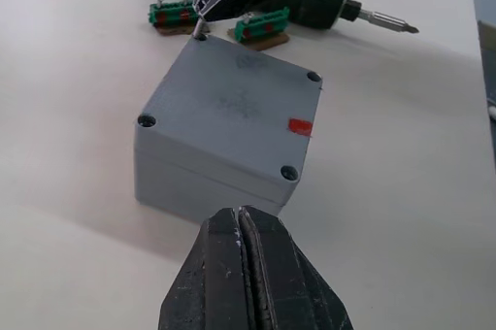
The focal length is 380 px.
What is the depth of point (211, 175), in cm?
16.8
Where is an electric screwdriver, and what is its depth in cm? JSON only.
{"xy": [317, 1], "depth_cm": 29.6}
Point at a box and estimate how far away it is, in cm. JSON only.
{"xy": [180, 173], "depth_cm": 17.4}
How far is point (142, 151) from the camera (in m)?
0.171
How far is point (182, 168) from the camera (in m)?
0.171
